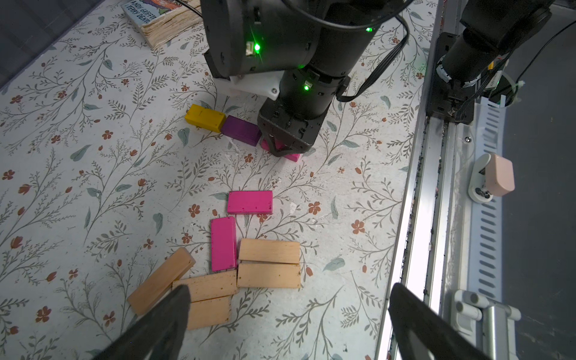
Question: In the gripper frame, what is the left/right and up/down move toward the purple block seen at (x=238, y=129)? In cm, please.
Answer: 7.6 centimeters to the left; 1.1 centimeters up

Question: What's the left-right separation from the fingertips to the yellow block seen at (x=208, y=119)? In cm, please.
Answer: 12.5 centimeters to the left

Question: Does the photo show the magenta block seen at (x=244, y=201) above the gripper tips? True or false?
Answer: True

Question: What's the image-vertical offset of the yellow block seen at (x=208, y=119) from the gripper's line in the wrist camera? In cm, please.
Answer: 2.3 centimeters up

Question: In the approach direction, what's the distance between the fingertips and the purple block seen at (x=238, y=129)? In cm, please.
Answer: Approximately 25.0 centimeters

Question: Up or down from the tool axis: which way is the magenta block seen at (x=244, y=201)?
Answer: Down

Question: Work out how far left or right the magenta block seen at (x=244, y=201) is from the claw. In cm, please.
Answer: 5.8 centimeters to the left

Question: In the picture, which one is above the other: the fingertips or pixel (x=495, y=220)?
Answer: Pixel (x=495, y=220)

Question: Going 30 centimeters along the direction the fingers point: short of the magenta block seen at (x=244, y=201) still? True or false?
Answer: False

